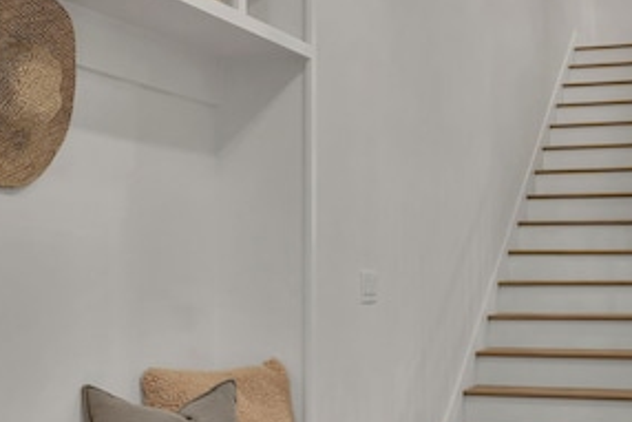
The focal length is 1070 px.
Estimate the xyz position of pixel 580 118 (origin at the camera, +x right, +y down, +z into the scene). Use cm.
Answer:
(182, -64, 729)

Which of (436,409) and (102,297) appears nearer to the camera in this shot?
(102,297)

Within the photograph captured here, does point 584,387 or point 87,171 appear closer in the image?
point 87,171

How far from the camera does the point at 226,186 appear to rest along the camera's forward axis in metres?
2.97

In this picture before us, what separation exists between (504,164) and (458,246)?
1104mm

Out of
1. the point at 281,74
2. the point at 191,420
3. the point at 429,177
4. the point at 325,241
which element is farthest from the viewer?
the point at 429,177

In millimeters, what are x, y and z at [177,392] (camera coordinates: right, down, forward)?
(-335, 444, 2636)

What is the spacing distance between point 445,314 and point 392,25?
1.38 meters

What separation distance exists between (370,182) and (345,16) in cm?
60

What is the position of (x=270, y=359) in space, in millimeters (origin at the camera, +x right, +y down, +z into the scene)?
(-119, 393, 2843)

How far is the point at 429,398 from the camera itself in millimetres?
4643

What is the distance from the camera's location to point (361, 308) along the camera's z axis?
3.88m

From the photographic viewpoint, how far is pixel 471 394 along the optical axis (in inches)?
199

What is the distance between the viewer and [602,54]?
813cm

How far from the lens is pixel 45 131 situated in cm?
234

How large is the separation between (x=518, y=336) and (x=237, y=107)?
298 centimetres

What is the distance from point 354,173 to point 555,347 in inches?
80.9

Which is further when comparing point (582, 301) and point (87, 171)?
point (582, 301)

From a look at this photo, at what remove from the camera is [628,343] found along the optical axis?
5.23 meters

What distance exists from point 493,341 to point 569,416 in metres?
0.75

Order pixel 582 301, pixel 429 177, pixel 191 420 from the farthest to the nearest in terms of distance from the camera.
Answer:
1. pixel 582 301
2. pixel 429 177
3. pixel 191 420

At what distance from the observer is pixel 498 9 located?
19.3ft

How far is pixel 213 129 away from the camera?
2.98 metres
